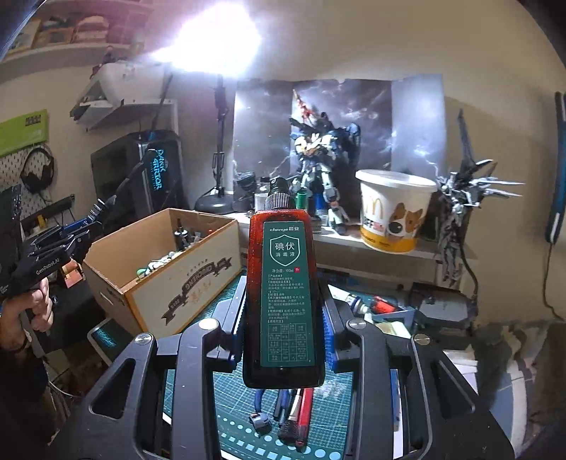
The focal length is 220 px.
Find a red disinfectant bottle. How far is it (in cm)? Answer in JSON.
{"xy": [285, 297], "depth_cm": 9.3}
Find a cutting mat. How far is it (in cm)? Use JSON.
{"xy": [244, 410], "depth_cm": 23.7}
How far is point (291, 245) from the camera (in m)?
0.110
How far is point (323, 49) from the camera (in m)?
0.463
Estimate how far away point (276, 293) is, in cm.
9.5
